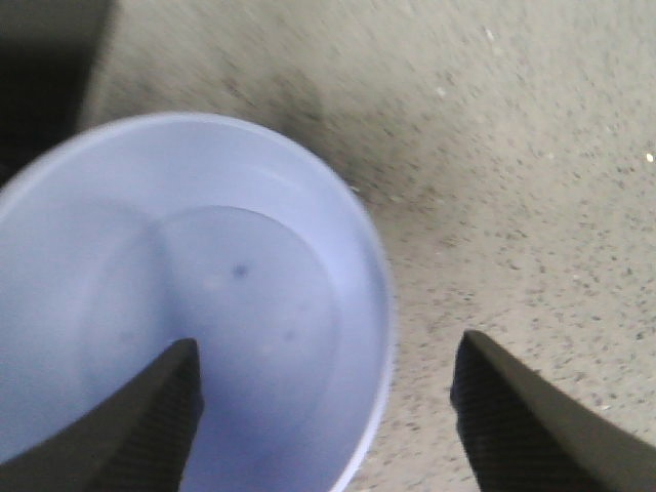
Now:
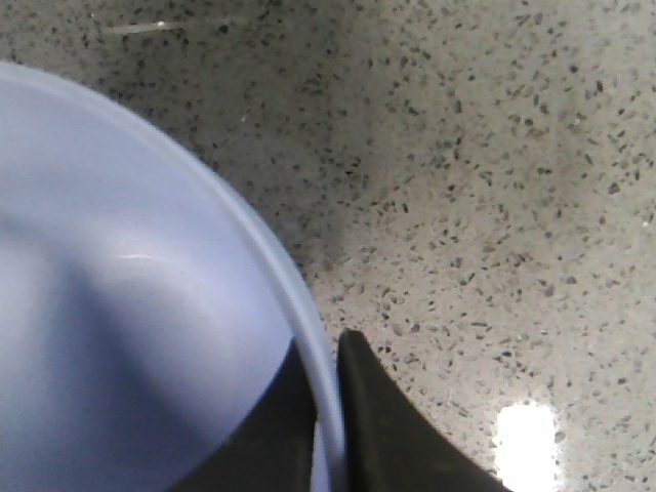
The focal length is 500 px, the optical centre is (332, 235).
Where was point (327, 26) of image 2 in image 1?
[461, 207]
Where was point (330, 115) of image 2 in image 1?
[458, 260]
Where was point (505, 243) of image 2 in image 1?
[572, 363]
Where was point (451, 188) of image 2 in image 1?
[536, 320]
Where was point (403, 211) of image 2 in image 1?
[503, 331]
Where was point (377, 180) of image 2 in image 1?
[486, 307]
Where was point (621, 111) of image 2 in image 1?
[644, 288]
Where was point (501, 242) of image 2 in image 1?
[569, 362]
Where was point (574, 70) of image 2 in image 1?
[615, 259]
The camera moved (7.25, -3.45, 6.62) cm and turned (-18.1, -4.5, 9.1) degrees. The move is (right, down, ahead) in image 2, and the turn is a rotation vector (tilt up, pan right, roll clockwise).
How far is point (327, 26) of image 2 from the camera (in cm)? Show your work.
Match in image 1: (461, 207)
Lens distortion: small
With the camera's turn undone = (461, 207) rotated by (18.1, 4.5, -9.1) degrees = (496, 11)
Parallax in x = 496 - 327 = 169 px
Pixels from centre = 496 - 332 = 164 px
Depth = (focal length * move right - pixels from centre * move ahead) / parallax = (500 * 7.25 - 164 * 6.62) / 169 = (3625 - 1085.68) / 169 = 2539.32 / 169 = 15.0 cm
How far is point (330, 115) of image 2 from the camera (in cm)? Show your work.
Match in image 1: (458, 260)
Lens distortion: small
With the camera's turn undone = (458, 260) rotated by (18.1, 4.5, -9.1) degrees = (497, 73)
Parallax in x = 497 - 330 = 167 px
Pixels from centre = 497 - 332 = 165 px
Depth = (focal length * move right - pixels from centre * move ahead) / parallax = (500 * 7.25 - 165 * 6.62) / 167 = (3625 - 1092.3) / 167 = 2532.7 / 167 = 15.2 cm
